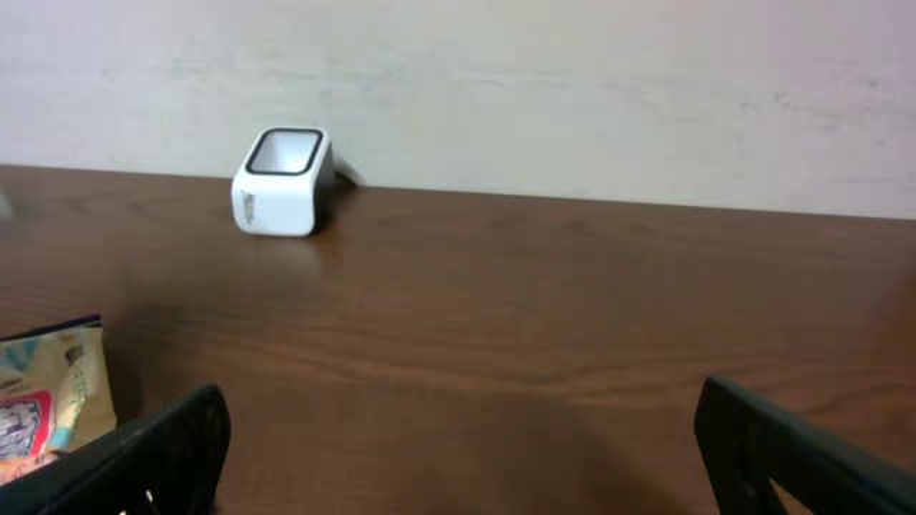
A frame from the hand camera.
Measured along the approach axis, the fingertips are short of the small white barcode scanner @ column 284, row 178 by 0.393 meters.
The horizontal offset in the image from the tool tip to the small white barcode scanner @ column 284, row 178 is 0.177 meters to the left.
Lining my fingers up with the snack bag @ column 55, row 394 takes a sideways move of 0.233 meters to the left.
Projected onto the approach axis, the distance from the fingertips to the snack bag @ column 55, row 394 comes to 0.136 meters.
